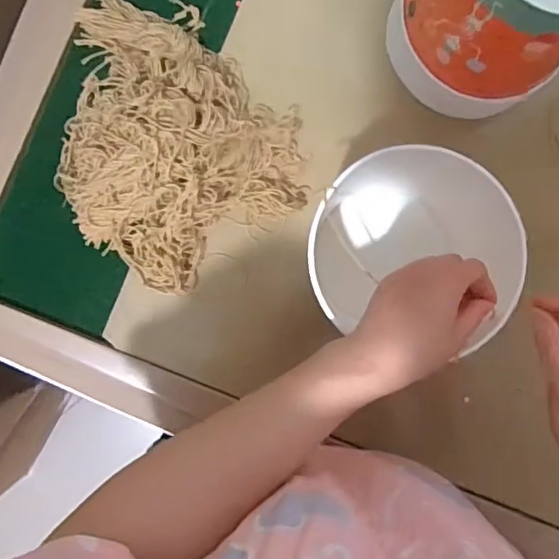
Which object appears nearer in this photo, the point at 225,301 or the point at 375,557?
the point at 375,557

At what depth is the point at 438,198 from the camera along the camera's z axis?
54.7 centimetres

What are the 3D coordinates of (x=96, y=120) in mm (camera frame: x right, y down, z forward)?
(-173, -151, 528)

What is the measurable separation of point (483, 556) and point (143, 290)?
1.180 ft

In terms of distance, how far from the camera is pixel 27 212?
1.817ft

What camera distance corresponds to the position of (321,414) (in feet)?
1.196

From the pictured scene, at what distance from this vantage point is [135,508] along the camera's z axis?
341 millimetres

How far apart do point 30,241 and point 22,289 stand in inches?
1.86

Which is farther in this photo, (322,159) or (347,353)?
(322,159)

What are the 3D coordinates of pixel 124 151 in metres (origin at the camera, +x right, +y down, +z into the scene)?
(-0.140, -0.117, 0.507)

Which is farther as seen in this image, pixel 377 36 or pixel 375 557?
pixel 377 36

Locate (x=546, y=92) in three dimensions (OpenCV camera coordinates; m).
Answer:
(0.268, -0.189, 0.558)

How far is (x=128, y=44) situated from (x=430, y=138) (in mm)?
315

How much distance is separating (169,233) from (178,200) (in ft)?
0.111

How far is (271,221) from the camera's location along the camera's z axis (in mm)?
550

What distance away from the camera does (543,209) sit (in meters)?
0.577

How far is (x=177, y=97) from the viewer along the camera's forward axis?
19.75 inches

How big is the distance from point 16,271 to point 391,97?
41.3 cm

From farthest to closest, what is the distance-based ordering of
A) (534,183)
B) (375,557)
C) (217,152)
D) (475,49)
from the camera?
(534,183)
(217,152)
(475,49)
(375,557)

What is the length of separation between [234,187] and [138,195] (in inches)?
3.51

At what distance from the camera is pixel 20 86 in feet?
1.794

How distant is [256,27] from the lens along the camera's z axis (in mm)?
553

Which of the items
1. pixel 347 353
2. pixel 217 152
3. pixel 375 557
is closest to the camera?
pixel 375 557
